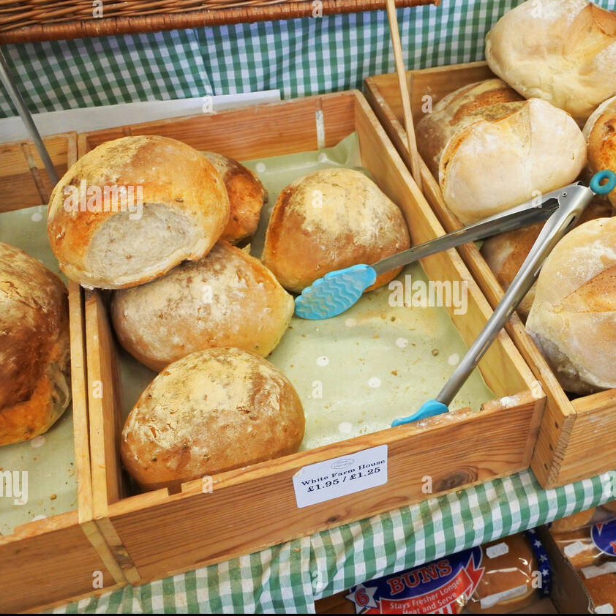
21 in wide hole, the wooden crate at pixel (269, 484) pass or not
yes
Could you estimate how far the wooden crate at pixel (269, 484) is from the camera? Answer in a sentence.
Along the camera's viewing axis, the wooden crate at pixel (269, 484) is 28.1 in out.
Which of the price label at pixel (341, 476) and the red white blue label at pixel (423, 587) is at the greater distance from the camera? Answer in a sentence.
Measured from the camera, the farther of the price label at pixel (341, 476) and the red white blue label at pixel (423, 587) is the red white blue label.
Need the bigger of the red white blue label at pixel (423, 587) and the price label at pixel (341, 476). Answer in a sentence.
The larger object between the red white blue label at pixel (423, 587) and the price label at pixel (341, 476) turns out to be the red white blue label.
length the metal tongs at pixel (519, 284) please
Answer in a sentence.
The longest visible dimension of the metal tongs at pixel (519, 284) is 11.7 in.
